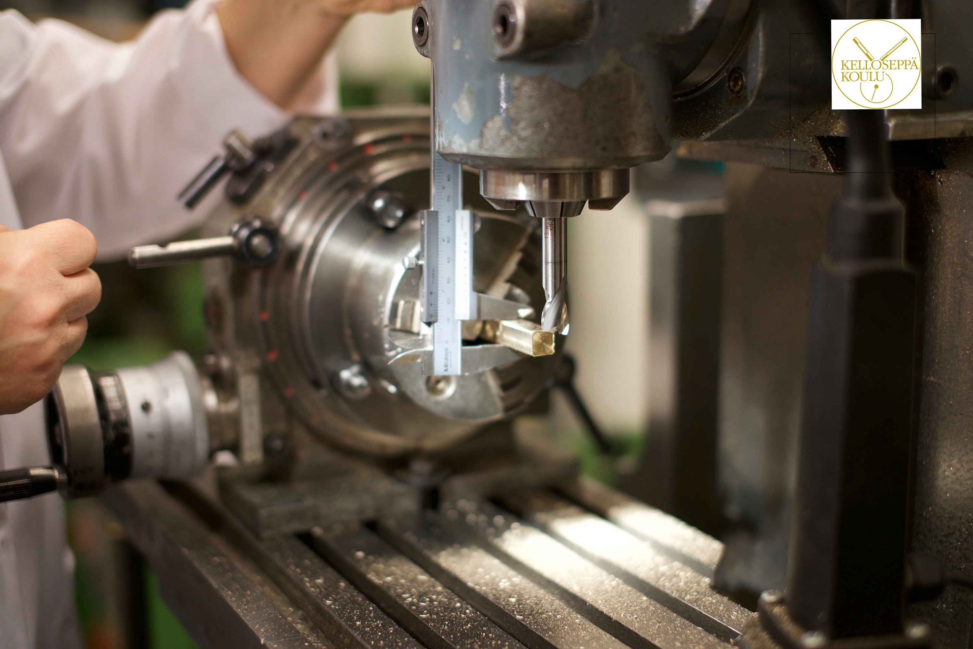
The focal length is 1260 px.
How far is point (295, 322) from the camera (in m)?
0.806
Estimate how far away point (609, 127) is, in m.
0.578
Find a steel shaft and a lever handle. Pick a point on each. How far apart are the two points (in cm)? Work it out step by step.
Steel shaft: at (554, 274), depth ≈ 64.7 cm
Lever handle: at (235, 243), depth ≈ 78.3 cm
Offset across the image ≈ 19.2 cm
Depth offset = 78.3 − 64.7 = 13.6 cm
Straight-line distance = √(offset across the image² + depth offset²) = √(19.2² + 13.6²) = 23.5 cm
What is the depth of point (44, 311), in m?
0.656
